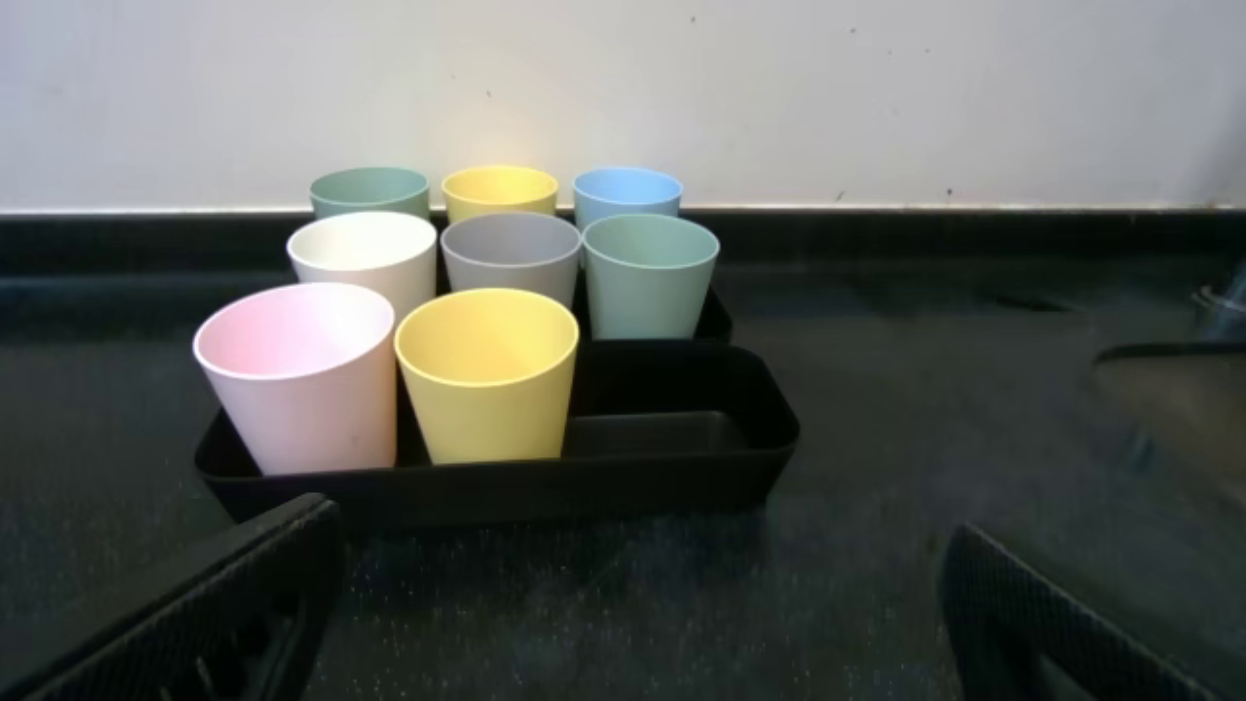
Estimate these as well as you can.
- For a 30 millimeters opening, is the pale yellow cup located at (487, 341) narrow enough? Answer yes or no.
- no
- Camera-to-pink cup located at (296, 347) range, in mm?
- That's 280 millimeters.
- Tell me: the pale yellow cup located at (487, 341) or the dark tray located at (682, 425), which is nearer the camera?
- The closer one is the pale yellow cup.
